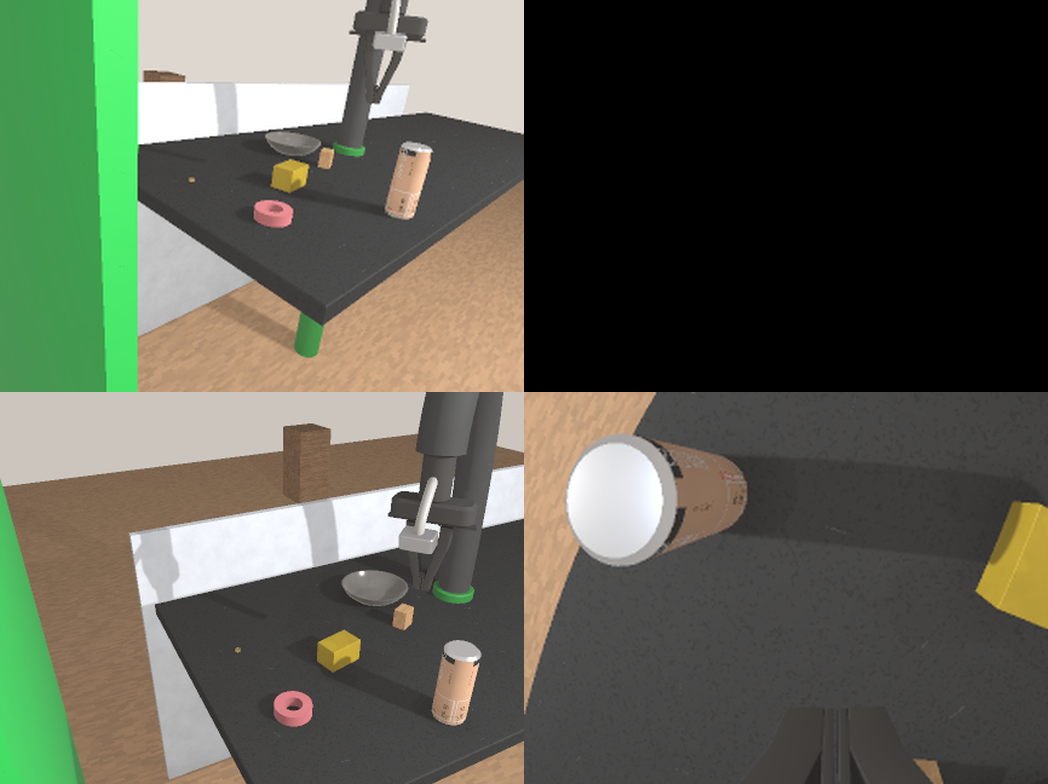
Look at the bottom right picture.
Out of the spot at 742,393 and the block at 1033,563, closest to the camera is the block at 1033,563.
In this photo, of the spot at 765,416 and the can at 649,497, the more distant one is the spot at 765,416.
The image puts the spot at 961,748 at a depth of 30.5 cm.
